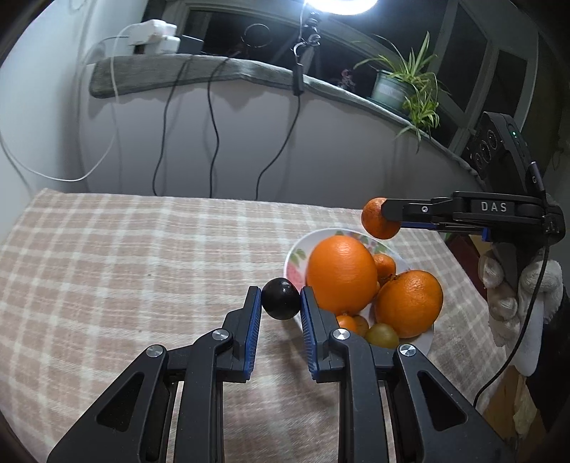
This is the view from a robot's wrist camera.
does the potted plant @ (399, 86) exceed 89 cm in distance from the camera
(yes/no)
No
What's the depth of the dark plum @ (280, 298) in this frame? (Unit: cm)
About 11.3 cm from the camera.
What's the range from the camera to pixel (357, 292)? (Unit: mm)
About 164 mm from the camera.
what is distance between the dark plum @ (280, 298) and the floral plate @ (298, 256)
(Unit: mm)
Just about 101 mm.
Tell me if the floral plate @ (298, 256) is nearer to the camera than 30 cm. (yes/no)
Yes
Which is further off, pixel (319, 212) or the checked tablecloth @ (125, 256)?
Pixel (319, 212), by depth.
